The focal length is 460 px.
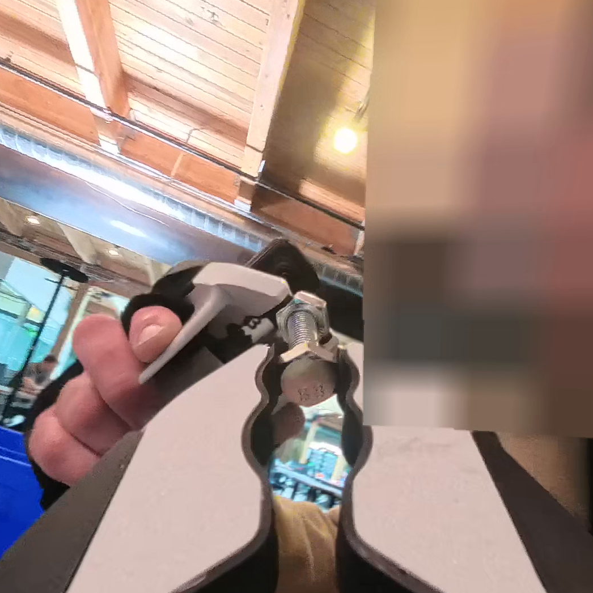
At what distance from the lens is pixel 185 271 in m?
0.215

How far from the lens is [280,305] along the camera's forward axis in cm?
15.8

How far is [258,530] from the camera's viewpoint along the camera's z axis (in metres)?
0.067

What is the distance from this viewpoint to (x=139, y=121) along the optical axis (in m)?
4.616

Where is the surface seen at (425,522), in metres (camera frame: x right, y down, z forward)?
(0.021, 0.037, 0.067)

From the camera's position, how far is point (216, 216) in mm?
4235

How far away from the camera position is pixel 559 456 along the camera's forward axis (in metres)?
0.267

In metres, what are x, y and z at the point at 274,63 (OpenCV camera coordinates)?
(-0.118, -1.295, 3.002)

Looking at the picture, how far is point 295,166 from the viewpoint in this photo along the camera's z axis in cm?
442.0

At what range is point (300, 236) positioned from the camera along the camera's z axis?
4462 mm

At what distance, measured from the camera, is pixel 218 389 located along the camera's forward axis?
10.4 cm
